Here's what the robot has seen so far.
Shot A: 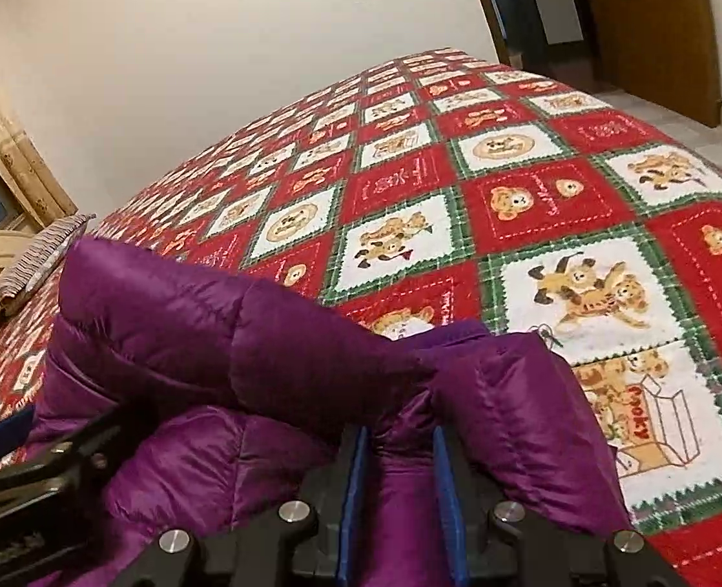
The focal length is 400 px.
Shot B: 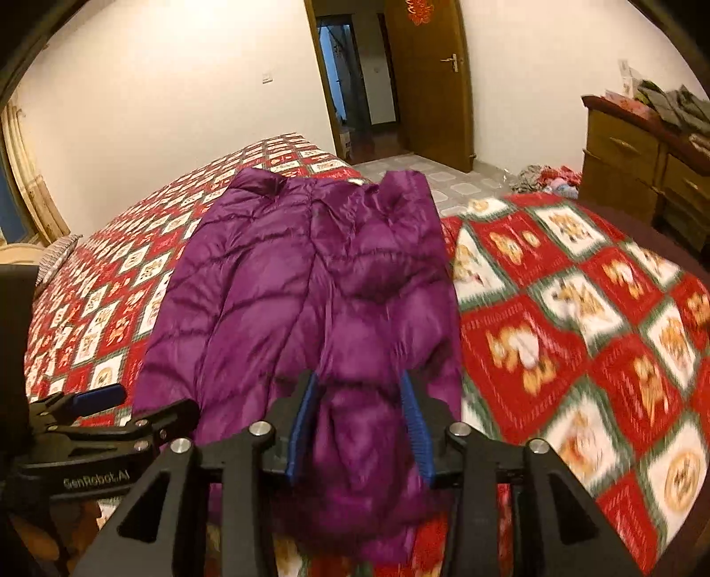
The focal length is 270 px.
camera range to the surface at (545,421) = 12.5 cm
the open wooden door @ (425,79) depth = 168.1 cm
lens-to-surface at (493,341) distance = 17.1 cm
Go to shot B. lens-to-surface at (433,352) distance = 12.4 cm
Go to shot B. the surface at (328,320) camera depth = 13.4 cm
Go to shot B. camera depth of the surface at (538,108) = 102.4 cm
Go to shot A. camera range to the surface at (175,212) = 63.7 cm
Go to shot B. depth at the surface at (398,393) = 11.1 cm
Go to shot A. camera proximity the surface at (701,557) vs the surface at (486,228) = the surface at (701,557)
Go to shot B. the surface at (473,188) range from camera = 166.6 cm
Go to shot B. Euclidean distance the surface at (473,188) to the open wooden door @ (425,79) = 113.2 cm
